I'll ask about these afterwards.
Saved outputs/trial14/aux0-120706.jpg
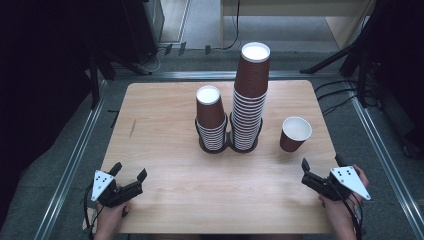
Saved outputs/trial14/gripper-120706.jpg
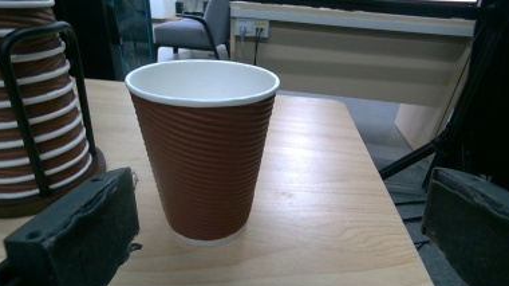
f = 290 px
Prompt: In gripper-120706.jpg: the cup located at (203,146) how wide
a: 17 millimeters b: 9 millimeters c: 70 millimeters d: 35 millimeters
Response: c

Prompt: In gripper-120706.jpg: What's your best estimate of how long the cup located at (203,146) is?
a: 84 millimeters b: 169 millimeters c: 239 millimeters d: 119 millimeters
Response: d

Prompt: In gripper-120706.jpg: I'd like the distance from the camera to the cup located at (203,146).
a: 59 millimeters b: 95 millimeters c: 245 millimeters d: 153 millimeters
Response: d

